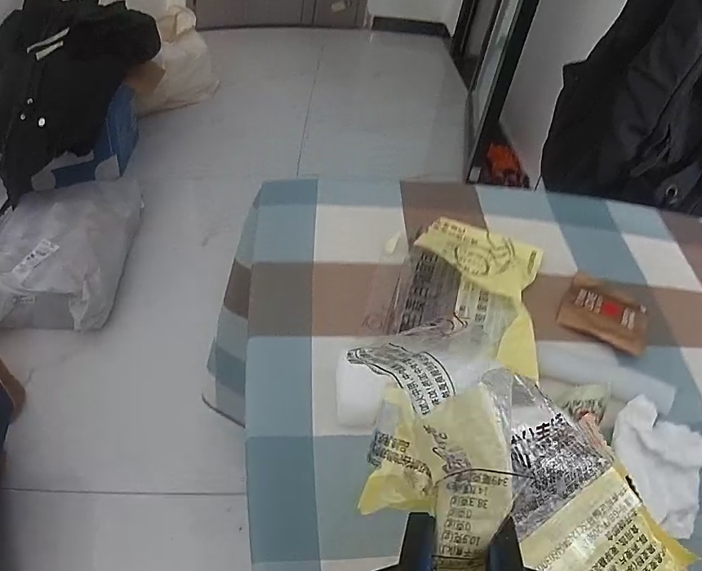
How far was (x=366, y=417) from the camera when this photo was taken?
0.236 meters

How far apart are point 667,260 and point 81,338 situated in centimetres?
88.1

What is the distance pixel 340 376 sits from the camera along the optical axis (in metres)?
0.241

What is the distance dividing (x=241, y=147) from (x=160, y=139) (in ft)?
0.861

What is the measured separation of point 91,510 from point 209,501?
186mm

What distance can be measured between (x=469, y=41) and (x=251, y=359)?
6.906 ft

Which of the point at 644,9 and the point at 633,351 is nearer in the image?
the point at 633,351

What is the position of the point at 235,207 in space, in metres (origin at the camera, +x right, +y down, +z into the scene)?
(-0.257, -0.178, 1.094)

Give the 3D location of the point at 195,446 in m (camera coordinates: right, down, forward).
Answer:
(-0.233, 0.218, 0.683)

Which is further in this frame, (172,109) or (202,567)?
(172,109)

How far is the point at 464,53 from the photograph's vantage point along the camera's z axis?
1.990 m

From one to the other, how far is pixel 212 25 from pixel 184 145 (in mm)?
1310

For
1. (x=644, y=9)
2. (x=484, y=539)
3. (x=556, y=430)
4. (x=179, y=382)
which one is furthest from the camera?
(x=179, y=382)

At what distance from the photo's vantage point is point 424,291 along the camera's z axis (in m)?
0.299

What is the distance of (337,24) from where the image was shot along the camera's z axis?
7.349 feet

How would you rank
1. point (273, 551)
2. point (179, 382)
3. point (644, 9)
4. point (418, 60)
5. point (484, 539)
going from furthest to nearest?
point (418, 60) → point (179, 382) → point (644, 9) → point (273, 551) → point (484, 539)

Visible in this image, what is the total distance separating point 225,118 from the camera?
1.420m

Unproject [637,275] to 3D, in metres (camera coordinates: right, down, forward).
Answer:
(0.222, -0.017, 0.354)

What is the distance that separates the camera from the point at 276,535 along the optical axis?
20.2 cm

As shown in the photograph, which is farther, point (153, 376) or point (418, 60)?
point (418, 60)

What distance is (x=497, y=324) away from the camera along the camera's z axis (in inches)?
11.18

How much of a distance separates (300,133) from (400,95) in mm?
442

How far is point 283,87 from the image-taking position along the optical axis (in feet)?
5.279
